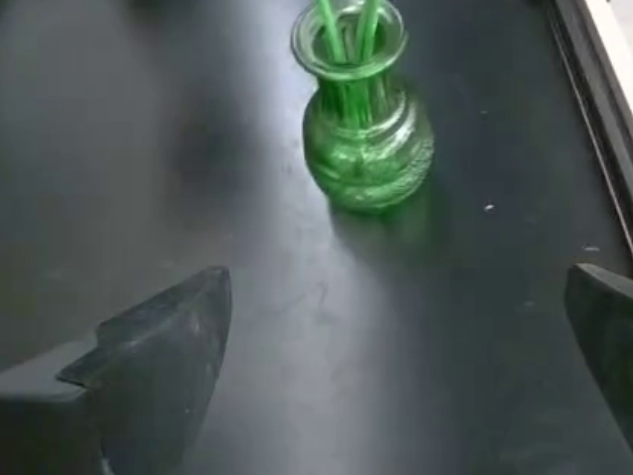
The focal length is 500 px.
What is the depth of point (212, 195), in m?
0.337
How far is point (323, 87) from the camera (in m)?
0.233
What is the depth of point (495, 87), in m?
0.351
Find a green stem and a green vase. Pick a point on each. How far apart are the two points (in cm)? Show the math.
Green stem: pixel (333, 43), depth ≈ 21.8 cm
Green vase: pixel (368, 139), depth ≈ 25.5 cm
Offset across the image ≈ 4.1 cm
Depth offset = 25.5 - 21.8 = 3.7 cm
Straight-line distance = √(offset across the image² + depth offset²) = √(4.1² + 3.7²) = 5.5 cm
